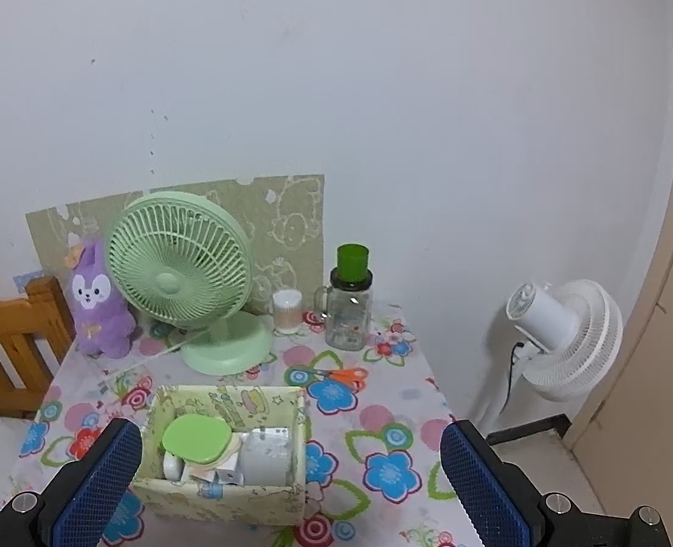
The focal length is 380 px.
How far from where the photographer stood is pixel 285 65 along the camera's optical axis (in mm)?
555

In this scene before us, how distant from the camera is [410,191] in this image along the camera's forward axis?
712 mm

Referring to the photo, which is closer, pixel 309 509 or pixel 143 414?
pixel 309 509

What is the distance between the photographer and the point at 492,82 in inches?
24.66

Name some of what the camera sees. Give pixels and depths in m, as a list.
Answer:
- green lid (196,437): 0.420 m
- white floor fan (567,337): 0.704 m
- cotton-swab jar (287,312): 0.687 m
- pale green patterned storage box (220,501): 0.329 m
- green desk fan (190,279): 0.461 m
- purple plush rabbit (99,303): 0.583 m

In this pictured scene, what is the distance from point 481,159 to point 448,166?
7.9cm

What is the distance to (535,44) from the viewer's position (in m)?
0.591

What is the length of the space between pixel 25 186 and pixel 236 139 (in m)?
0.430

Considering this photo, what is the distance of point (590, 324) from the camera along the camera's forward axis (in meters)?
0.672

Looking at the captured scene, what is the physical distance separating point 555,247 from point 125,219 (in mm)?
937

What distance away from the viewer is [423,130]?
0.657 metres

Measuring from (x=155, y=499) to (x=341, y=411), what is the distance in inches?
12.07

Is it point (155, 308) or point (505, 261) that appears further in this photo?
point (505, 261)

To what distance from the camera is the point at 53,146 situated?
513mm

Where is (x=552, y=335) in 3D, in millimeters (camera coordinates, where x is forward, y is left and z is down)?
(711, -475, 119)

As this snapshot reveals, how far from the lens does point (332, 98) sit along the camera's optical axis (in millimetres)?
599

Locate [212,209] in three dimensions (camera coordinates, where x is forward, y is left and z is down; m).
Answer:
(0.442, 0.151, -0.081)

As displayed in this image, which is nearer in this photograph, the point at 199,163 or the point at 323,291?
the point at 199,163
